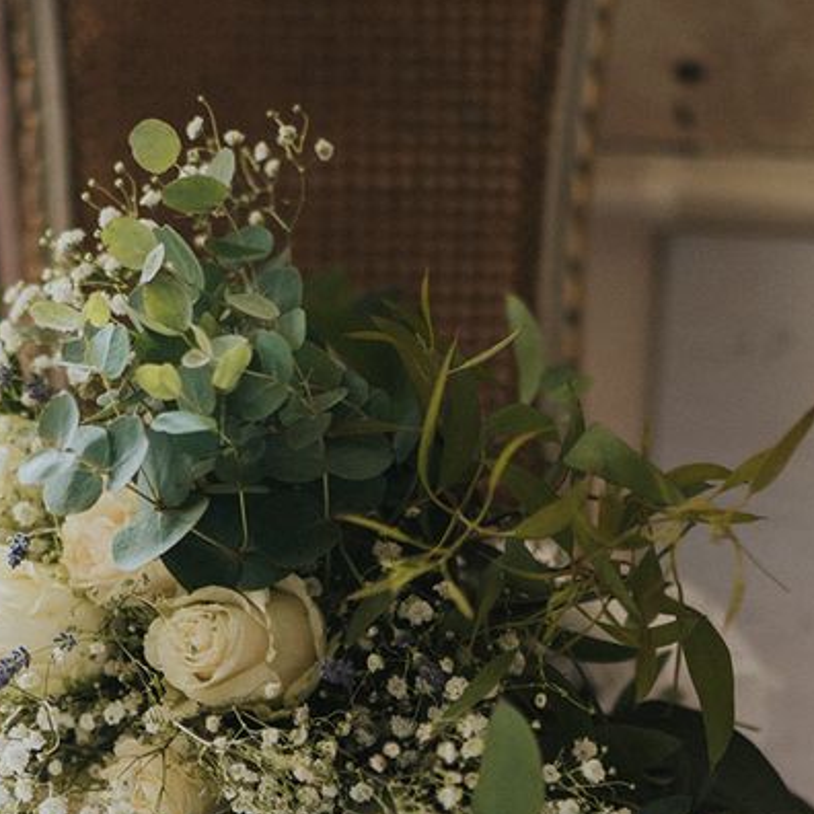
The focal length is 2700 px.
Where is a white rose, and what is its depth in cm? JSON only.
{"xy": [239, 644], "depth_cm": 112.6}
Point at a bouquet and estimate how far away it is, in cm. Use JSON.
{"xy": [284, 646], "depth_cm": 114.7}
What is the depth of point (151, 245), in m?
1.121
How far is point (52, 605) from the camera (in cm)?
116.6
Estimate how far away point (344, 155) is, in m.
1.602
